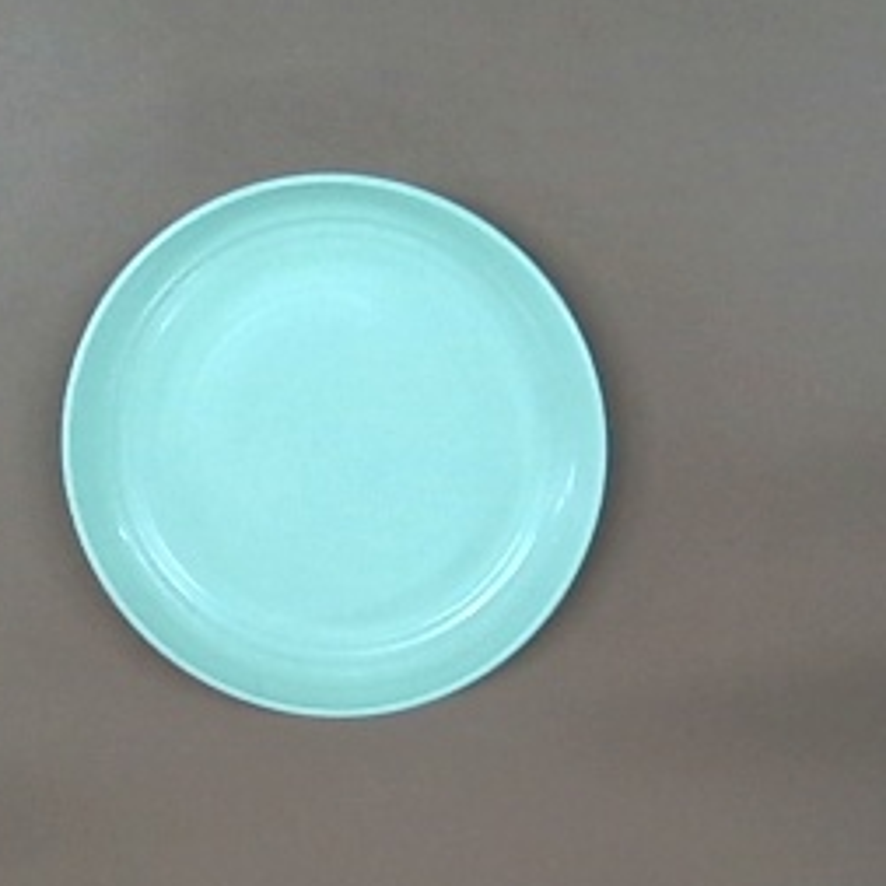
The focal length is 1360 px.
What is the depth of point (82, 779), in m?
0.560
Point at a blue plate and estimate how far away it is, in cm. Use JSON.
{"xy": [337, 411], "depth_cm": 50.9}
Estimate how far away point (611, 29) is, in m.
0.473
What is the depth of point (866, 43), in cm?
47.2
